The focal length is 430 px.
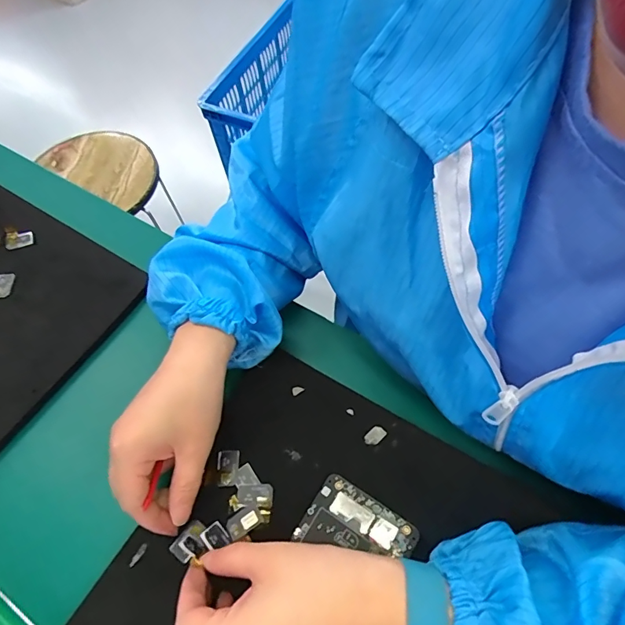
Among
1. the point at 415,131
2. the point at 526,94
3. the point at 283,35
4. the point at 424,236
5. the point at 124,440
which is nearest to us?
the point at 526,94

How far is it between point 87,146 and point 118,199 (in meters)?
0.16

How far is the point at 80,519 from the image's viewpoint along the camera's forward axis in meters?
0.34

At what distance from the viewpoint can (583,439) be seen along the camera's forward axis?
0.23m

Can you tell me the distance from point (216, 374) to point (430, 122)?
203 mm

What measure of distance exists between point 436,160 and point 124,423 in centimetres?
24.0

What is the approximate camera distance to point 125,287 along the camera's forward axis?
40.5 centimetres

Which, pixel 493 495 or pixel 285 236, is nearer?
pixel 493 495

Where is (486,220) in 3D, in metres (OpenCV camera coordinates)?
(0.077, -0.041, 0.194)

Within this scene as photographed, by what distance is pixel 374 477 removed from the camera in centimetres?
31.8

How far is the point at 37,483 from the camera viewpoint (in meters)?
0.34

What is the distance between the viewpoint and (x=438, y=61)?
19.6cm

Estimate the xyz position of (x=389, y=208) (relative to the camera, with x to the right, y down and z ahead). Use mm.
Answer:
(42, -57, 238)

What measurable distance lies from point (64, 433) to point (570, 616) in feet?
1.18

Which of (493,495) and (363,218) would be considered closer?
(363,218)

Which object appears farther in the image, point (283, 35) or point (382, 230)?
point (283, 35)

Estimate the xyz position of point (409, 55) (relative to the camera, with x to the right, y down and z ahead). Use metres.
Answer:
(0.045, -0.119, 0.203)

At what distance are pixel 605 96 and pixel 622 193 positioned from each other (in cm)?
4.0

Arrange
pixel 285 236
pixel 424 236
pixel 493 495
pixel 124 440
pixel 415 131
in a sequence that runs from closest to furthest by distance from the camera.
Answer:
pixel 415 131
pixel 424 236
pixel 124 440
pixel 493 495
pixel 285 236

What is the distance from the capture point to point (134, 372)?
0.38 meters

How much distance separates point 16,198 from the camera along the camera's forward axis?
0.47 meters

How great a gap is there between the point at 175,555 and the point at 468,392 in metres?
0.23

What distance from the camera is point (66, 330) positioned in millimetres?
387
